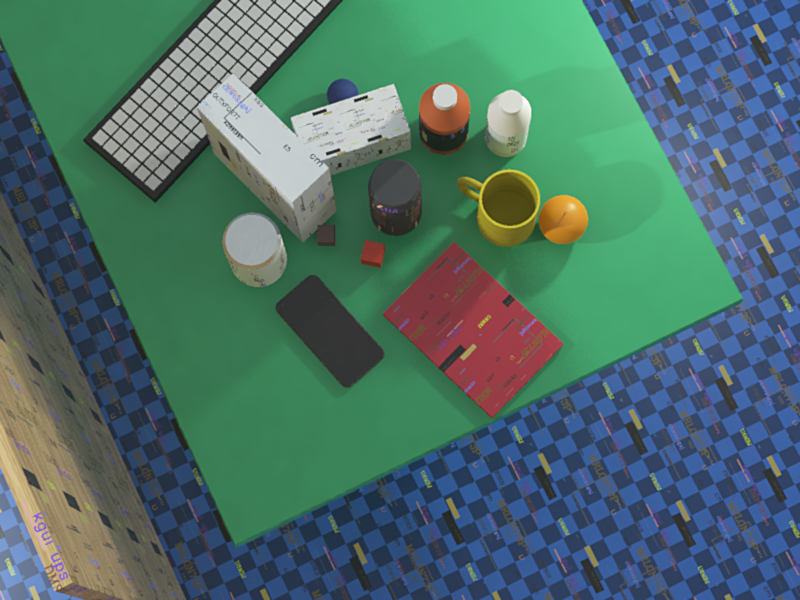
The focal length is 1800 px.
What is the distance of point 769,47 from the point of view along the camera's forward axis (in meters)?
3.12

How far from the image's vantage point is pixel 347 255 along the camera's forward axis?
2386mm

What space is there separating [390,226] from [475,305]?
15.2cm

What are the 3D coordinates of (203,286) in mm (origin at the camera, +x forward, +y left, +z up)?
(2380, 259, 18)

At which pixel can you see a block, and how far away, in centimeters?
[326,235], 236.9 centimeters

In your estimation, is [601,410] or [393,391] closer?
[393,391]

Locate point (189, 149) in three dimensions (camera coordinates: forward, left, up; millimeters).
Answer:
(2406, 281, 201)

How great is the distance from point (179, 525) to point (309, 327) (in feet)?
2.39

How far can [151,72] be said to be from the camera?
7.972 ft

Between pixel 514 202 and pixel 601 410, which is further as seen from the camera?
pixel 601 410

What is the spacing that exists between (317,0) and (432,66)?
0.18m

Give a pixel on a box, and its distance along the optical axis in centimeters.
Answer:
(268, 157), 220.8 centimeters

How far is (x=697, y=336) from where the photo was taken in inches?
118.74

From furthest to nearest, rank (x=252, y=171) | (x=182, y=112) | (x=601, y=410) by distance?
(x=601, y=410) → (x=182, y=112) → (x=252, y=171)

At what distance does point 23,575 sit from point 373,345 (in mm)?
916

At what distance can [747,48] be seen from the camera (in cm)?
312.4

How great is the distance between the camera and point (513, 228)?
2.29 metres

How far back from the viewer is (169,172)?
239.6cm

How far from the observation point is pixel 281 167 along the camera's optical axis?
2.21 metres
